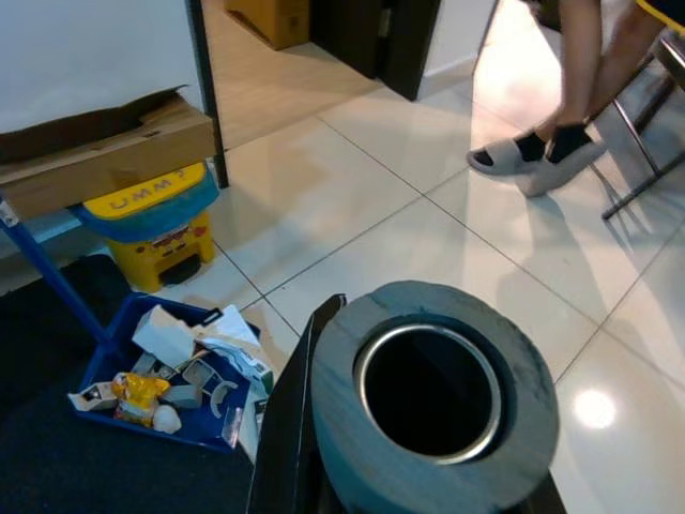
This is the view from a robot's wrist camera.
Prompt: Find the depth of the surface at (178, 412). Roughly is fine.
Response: 81 centimeters.

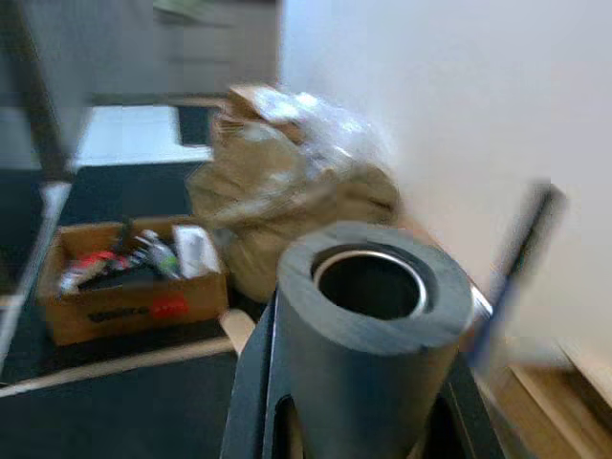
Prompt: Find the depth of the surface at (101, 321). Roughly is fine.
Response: 103 centimeters.

